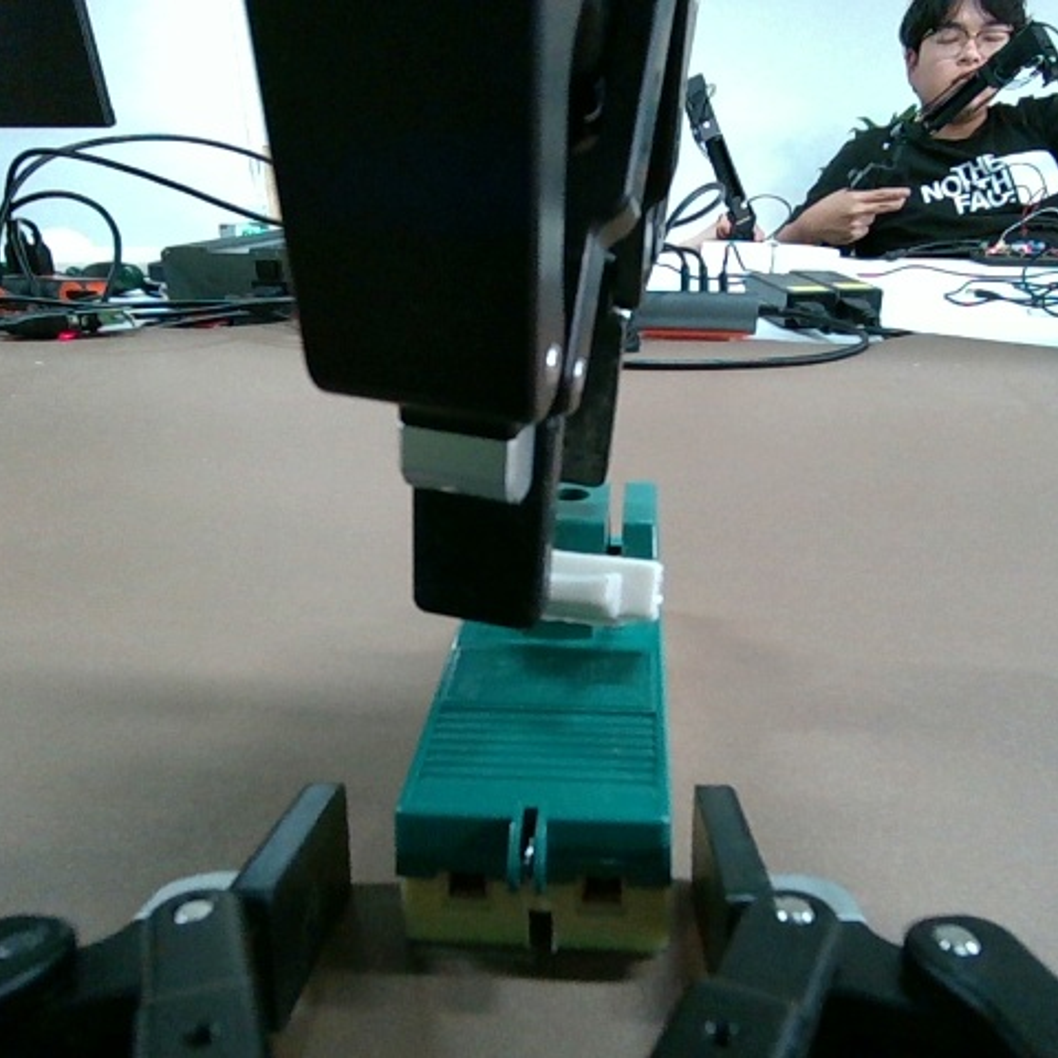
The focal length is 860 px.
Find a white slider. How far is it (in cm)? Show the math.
Location: (594, 589)
Opposite edges: (600, 623), (608, 555)
Size in the image = √((608 - 600)² + (623 - 555)²) = 68 px
Real size ≈ 1.3 cm
Distance from the camera = focal length × real size / size in the image = 860 × 1.3 / 68 = 16.4 cm
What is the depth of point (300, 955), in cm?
12.7
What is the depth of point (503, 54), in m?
0.084
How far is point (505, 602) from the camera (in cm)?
13.7
